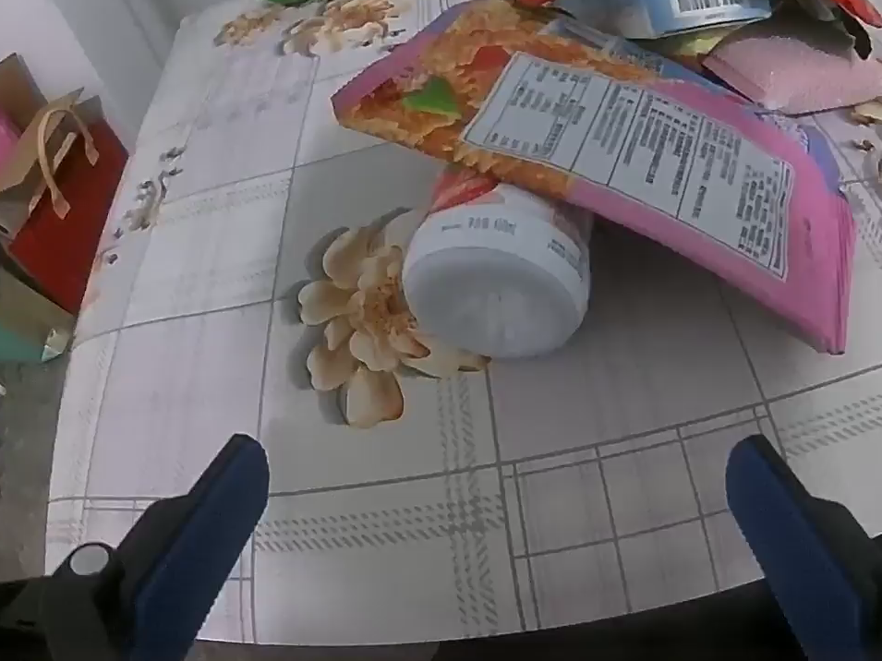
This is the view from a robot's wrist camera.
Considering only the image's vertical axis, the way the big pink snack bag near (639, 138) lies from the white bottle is up.
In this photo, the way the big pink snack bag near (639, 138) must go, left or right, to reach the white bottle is left.
